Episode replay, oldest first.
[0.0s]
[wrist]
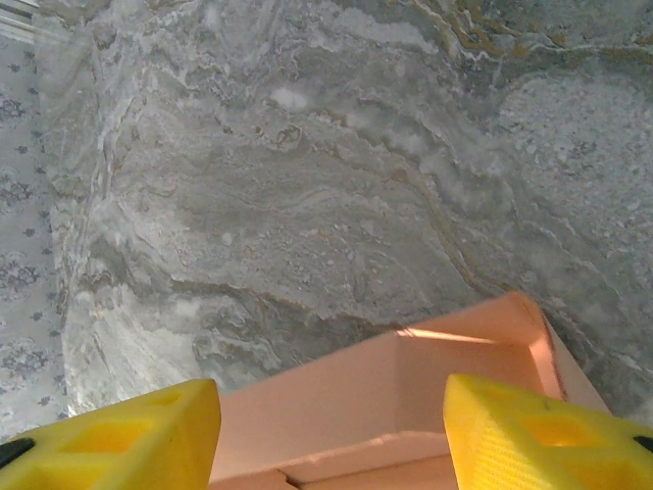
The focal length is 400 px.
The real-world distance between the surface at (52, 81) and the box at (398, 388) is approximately 58.2 centimetres.
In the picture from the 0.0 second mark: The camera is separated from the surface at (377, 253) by 22.8 centimetres.
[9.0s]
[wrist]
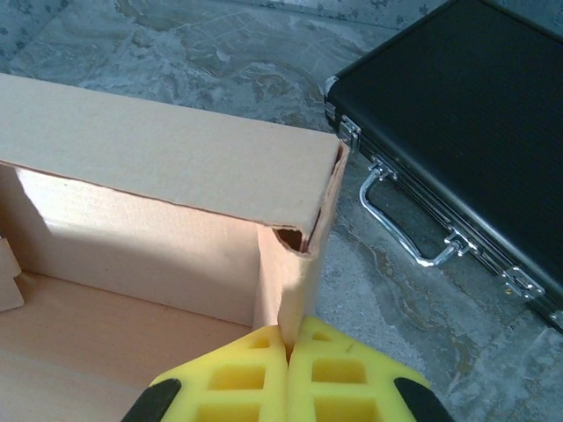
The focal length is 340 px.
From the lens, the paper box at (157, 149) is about 8.5 centimetres away.
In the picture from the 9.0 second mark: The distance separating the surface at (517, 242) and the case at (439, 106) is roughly 13.4 centimetres.
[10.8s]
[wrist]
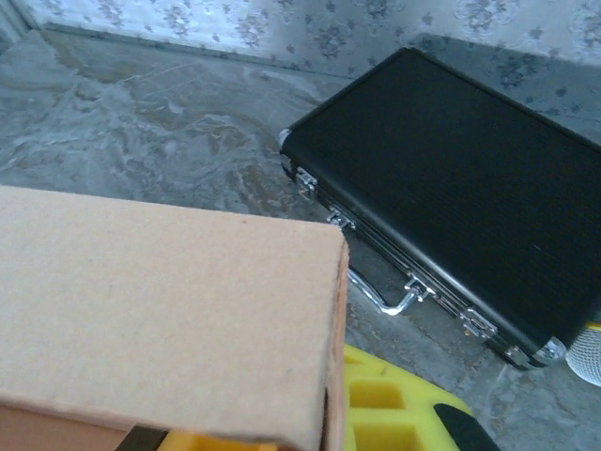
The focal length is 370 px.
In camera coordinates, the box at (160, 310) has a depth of 6.8 centimetres.
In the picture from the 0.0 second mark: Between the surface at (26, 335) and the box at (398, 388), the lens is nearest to the box at (398, 388).
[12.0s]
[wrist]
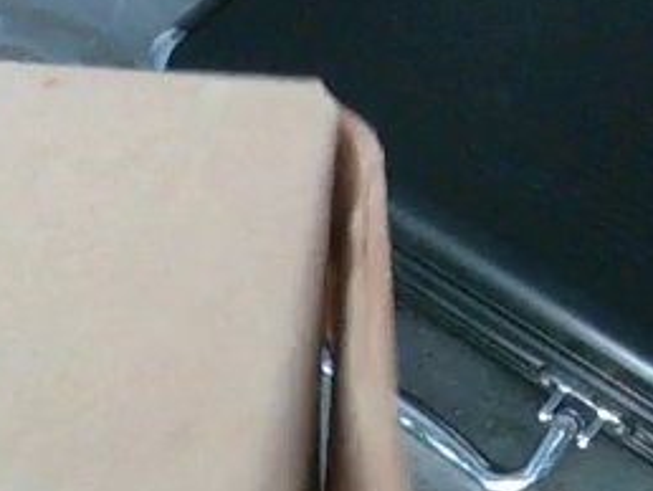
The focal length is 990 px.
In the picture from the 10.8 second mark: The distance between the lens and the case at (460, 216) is 30.3 centimetres.
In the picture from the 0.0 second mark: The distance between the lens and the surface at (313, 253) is 25.5 centimetres.
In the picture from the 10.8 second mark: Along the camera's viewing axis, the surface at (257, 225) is 8.0 centimetres out.
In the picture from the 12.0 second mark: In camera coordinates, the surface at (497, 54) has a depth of 35.4 centimetres.
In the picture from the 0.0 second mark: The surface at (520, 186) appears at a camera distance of 18.1 centimetres.
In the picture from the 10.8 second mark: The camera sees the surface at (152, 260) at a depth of 7.5 centimetres.
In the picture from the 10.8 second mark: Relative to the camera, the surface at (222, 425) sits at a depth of 5.9 centimetres.
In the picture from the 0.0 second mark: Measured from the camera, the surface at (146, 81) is 36.5 centimetres away.
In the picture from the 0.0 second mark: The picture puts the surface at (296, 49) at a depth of 25.6 centimetres.
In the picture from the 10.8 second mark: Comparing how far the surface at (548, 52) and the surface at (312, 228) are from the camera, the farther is the surface at (548, 52).
